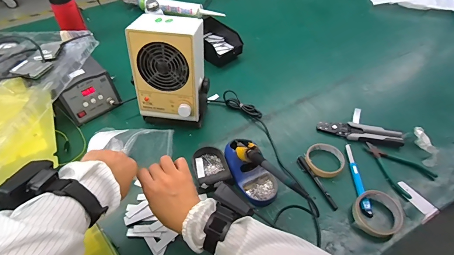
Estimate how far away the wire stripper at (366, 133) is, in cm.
72.5
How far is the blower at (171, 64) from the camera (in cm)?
68.1
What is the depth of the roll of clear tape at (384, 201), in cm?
57.8
